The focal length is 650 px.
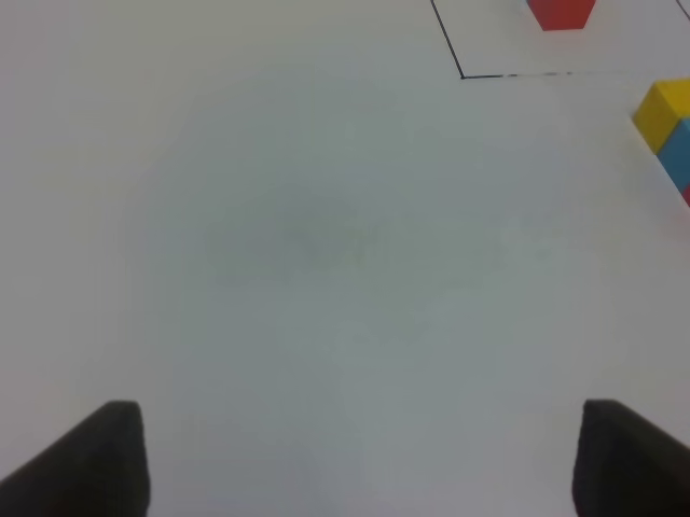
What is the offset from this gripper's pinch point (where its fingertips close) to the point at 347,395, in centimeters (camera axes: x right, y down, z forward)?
(-0.5, 4.2, 23.0)

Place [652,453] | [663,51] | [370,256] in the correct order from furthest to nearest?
[663,51]
[370,256]
[652,453]

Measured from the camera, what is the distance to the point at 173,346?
0.362 metres

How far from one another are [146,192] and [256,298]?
0.113 meters

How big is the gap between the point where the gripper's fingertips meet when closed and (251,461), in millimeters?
220

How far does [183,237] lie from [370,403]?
0.520ft

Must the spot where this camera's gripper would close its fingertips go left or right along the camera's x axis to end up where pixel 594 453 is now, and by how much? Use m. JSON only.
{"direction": "right", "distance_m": 0.033}

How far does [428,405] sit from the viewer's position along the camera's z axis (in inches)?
13.97

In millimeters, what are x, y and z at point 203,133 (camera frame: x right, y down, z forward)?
(-106, -93, 473)

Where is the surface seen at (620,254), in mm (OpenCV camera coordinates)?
(180, -5, 439)

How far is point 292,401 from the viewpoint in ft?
1.144

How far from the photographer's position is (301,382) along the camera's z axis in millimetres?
356

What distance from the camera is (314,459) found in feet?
1.083

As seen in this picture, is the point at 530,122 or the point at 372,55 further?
the point at 372,55

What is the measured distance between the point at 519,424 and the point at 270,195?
0.215 m

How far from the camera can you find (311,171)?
1.506 feet

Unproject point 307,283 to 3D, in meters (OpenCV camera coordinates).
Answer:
(-0.026, 0.013, 0.398)

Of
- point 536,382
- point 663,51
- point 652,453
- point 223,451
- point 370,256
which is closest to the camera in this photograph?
point 652,453

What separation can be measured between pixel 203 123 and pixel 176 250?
12.0 centimetres

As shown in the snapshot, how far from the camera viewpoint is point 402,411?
35.1 cm

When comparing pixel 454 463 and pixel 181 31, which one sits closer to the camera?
pixel 454 463

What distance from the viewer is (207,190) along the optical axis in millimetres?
438

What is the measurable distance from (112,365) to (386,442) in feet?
0.495

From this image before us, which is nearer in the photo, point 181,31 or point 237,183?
point 237,183

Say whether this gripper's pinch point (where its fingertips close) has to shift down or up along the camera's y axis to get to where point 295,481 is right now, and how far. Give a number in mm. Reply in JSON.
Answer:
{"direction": "down", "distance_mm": 78}

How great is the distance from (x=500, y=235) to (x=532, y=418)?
0.132 m

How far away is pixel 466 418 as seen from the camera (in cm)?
35.2
